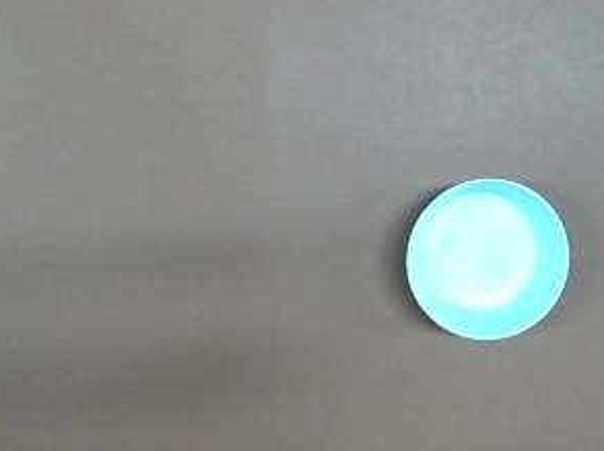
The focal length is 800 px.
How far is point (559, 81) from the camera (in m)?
0.614
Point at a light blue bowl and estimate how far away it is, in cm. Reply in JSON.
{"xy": [489, 244], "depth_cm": 62.5}
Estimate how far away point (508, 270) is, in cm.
62.7
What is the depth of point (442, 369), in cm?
64.6
